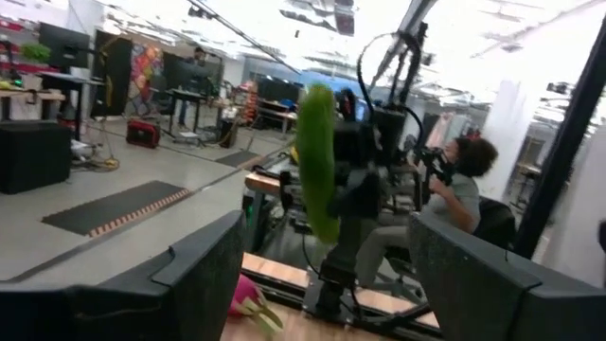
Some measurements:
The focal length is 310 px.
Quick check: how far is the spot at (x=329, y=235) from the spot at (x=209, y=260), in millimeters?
about 232 millimeters
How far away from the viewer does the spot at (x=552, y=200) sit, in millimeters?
about 612 millimeters
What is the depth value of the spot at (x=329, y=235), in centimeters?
about 29.7 centimeters
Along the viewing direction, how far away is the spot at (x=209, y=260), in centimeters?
about 7.3 centimeters
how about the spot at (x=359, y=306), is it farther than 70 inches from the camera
no
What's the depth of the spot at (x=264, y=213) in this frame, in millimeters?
about 2231 millimeters
